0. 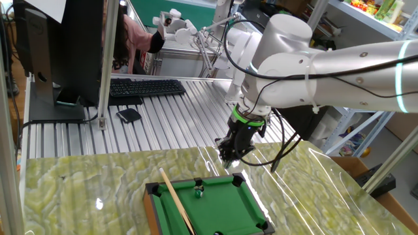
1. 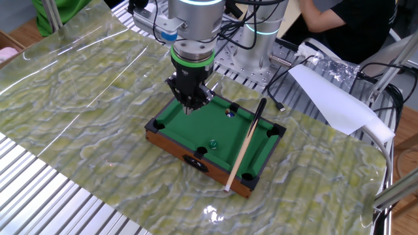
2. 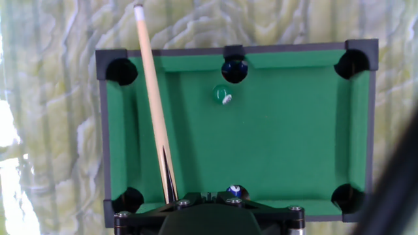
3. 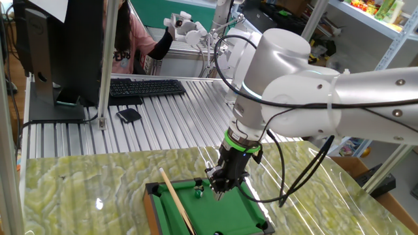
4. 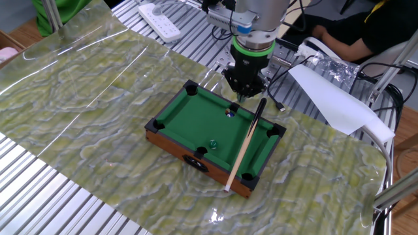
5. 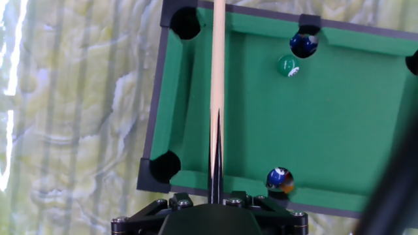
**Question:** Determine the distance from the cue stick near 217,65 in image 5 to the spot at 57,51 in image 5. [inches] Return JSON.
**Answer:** {"answer_in": 9.6}

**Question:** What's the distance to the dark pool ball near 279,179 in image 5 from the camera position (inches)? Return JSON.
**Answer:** {"answer_in": 14.9}

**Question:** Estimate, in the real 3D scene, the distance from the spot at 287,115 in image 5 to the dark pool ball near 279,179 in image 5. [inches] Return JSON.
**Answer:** {"answer_in": 3.2}

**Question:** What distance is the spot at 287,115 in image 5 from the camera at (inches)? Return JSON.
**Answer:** {"answer_in": 14.6}

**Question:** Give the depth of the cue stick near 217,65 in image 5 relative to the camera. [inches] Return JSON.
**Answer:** {"answer_in": 13.3}

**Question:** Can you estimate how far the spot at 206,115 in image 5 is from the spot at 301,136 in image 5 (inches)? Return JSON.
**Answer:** {"answer_in": 4.9}

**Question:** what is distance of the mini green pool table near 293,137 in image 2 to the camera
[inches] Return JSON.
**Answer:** {"answer_in": 15.5}

